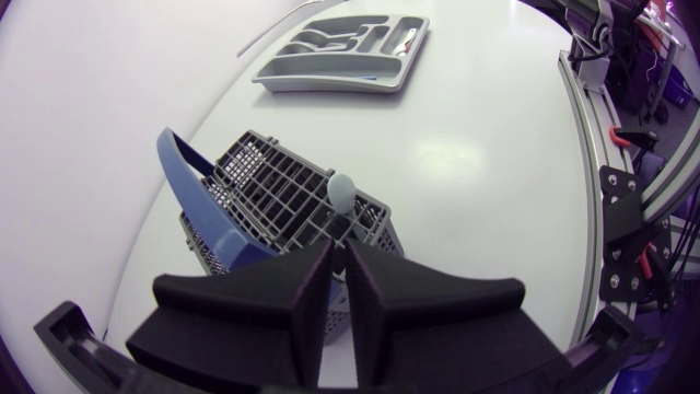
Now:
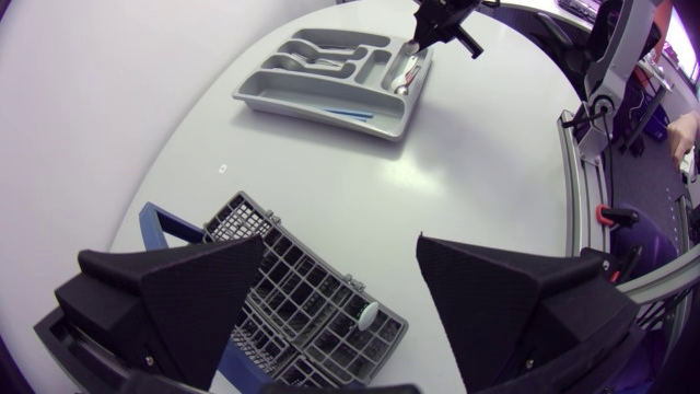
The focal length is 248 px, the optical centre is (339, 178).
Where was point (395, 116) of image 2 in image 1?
[394, 75]
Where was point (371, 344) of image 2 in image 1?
[349, 231]
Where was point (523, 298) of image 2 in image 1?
on the gripper
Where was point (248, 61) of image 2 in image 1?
[265, 56]
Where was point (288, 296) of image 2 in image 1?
[276, 197]
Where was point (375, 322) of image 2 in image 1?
[355, 209]
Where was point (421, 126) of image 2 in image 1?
[419, 80]
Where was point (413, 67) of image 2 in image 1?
[413, 37]
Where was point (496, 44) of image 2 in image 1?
[491, 9]
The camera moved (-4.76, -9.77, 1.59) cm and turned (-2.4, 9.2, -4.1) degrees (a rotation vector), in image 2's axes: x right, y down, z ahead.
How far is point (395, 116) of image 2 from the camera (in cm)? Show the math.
Same point in image 1: (394, 75)
Lens distortion: too large to triangulate
Estimated depth ≈ 41.9 cm
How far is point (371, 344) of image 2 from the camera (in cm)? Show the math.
Same point in image 1: (349, 231)
Lens distortion: too large to triangulate
Estimated depth ≈ 15.9 cm
